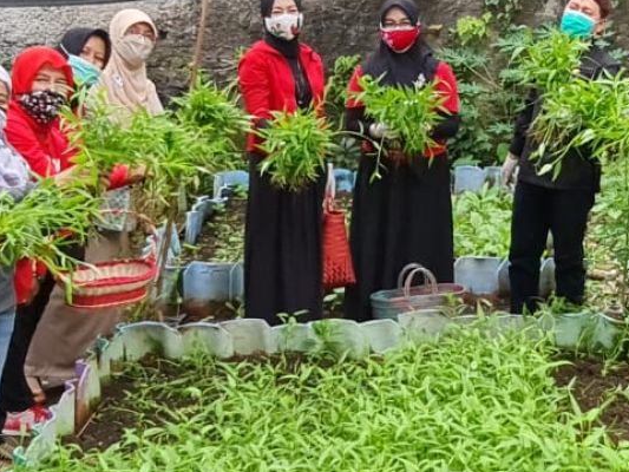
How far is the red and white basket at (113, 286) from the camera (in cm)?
350.8
